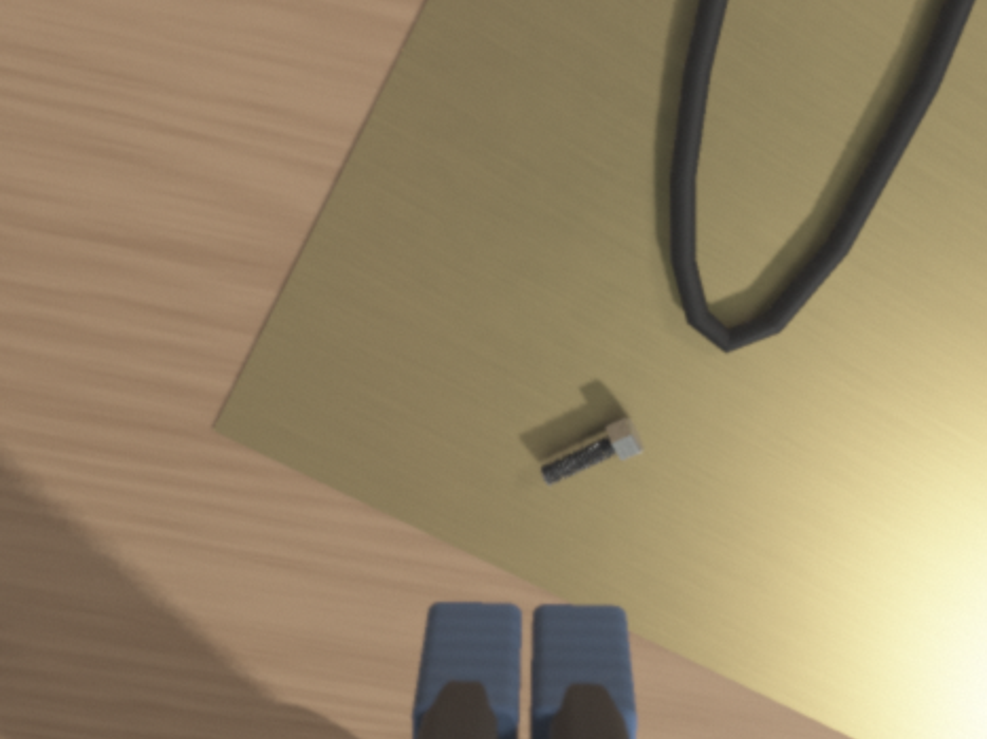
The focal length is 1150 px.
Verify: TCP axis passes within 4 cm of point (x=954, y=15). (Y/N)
N

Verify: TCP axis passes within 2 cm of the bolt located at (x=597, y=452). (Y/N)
N

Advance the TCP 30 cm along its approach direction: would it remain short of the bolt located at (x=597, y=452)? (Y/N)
N

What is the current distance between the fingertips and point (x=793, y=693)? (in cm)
17.1 cm

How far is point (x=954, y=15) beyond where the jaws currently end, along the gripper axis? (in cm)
11.3 cm

